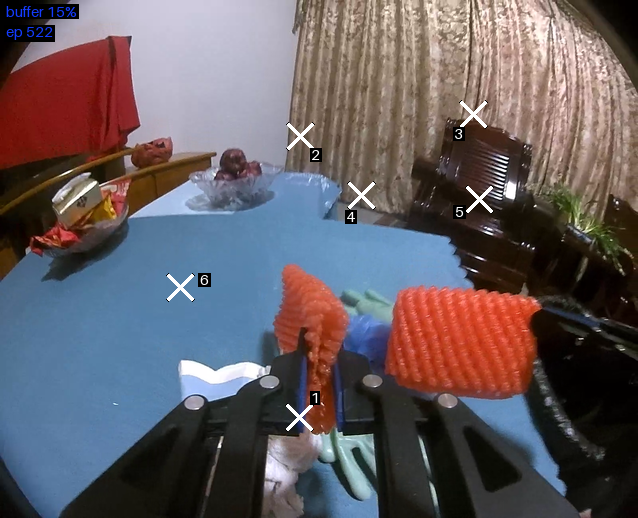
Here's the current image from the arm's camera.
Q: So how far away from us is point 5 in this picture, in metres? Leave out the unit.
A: 1.39
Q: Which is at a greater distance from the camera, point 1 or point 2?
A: point 2
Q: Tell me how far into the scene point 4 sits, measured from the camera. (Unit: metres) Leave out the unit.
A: 2.19
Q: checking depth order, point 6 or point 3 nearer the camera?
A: point 6
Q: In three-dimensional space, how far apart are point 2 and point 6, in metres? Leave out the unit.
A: 2.37
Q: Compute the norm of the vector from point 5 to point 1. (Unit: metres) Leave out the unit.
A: 1.83
